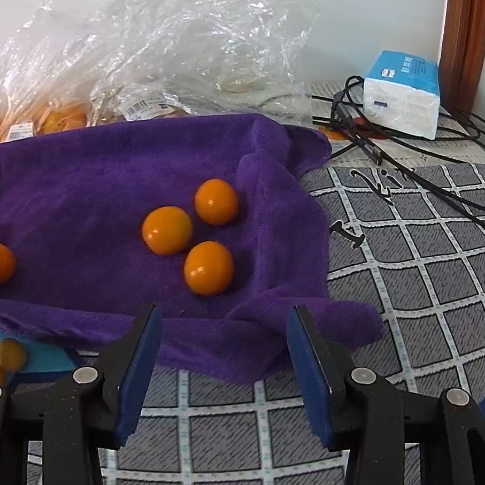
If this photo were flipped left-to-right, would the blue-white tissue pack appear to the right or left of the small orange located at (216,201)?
left
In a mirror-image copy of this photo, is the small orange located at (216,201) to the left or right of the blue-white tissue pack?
right
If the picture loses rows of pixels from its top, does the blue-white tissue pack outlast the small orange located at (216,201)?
no
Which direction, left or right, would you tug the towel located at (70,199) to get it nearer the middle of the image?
right
